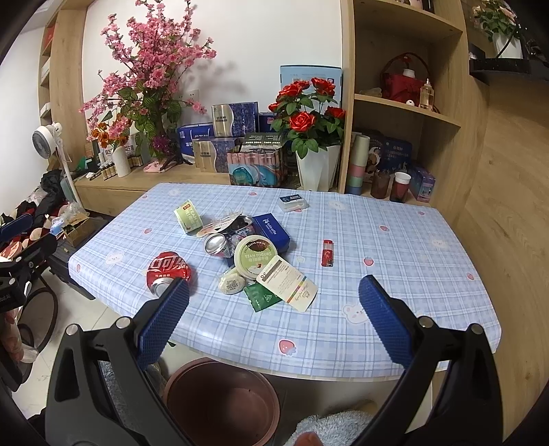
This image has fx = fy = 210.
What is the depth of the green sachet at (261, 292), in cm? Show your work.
Physical size ≈ 5.3 cm
Edge pixels: (255, 282), (269, 307)
Apparent size = √((269 - 255)² + (307 - 282)²) = 29 px
Depth = focal length × physical size / apparent size = 210 × 5.3 / 29 = 38.4 cm
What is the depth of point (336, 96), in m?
0.775
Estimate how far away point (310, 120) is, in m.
0.576
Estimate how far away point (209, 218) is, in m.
0.611
